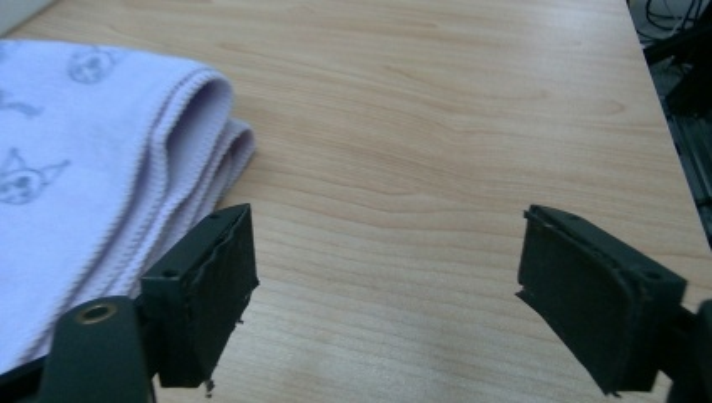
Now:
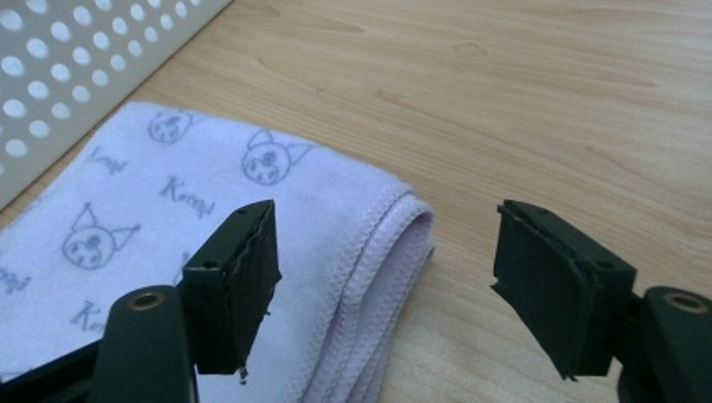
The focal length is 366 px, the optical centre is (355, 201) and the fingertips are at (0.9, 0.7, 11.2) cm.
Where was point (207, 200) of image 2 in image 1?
[35, 105]
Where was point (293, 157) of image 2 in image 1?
[115, 58]
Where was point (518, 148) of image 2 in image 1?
[334, 72]
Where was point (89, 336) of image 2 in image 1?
out of view
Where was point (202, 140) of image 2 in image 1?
[29, 56]
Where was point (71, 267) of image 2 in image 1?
out of view
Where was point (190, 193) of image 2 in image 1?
[18, 101]
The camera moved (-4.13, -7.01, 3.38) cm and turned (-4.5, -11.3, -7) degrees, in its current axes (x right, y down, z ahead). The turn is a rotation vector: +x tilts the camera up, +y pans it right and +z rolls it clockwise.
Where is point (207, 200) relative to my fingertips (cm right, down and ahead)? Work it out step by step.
Same point in image 1: (35, 105)
Lens distortion: small
Corrected for the turn = (35, 105) rotated by (4.5, 11.3, 7) degrees = (152, 58)
Shift in y = 58 - 200 = -142 px
Pixels from centre = 58 - 201 = -143 px
Depth = (focal length · move down - pixels from centre · move ahead) / shift = (366 · (-7.01) - (-143) · 3.38) / (-142) = (-2565.66 - (-483.34)) / (-142) = -2082.32 / (-142) = 14.7 cm
Right of the camera = (x - centre x) · depth / focal length = (207 - 355) · 14.7 / 366 = -5.9 cm
Down from the camera = (y - centre y) · depth / focal length = (200 - 201) · 14.7 / 366 = 0.0 cm
Offset = (right, down, depth) - fingertips = (-5.9, 0.0, 14.7) - (0.9, 0.7, 11.2) = (-6.8, -0.7, 3.5) cm
Between the fingers? no
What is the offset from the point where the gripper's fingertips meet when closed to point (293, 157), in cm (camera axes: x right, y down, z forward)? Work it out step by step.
Same point in image 1: (115, 58)
Lens distortion: small
Corrected for the turn = (115, 58) rotated by (4.5, 11.3, 7) degrees = (220, 17)
Shift in y = 17 - 157 = -140 px
Pixels from centre = 17 - 201 = -184 px
Depth = (focal length · move down - pixels from centre · move ahead) / shift = (366 · (-7.01) - (-184) · 3.38) / (-140) = (-2565.66 - (-621.92)) / (-140) = -1943.74 / (-140) = 13.9 cm
Right of the camera = (x - centre x) · depth / focal length = (293 - 355) · 13.9 / 366 = -2.4 cm
Down from the camera = (y - centre y) · depth / focal length = (157 - 201) · 13.9 / 366 = -1.7 cm
Offset = (right, down, depth) - fingertips = (-2.4, -1.7, 13.9) - (0.9, 0.7, 11.2) = (-3.3, -2.4, 2.7) cm
Between the fingers? no
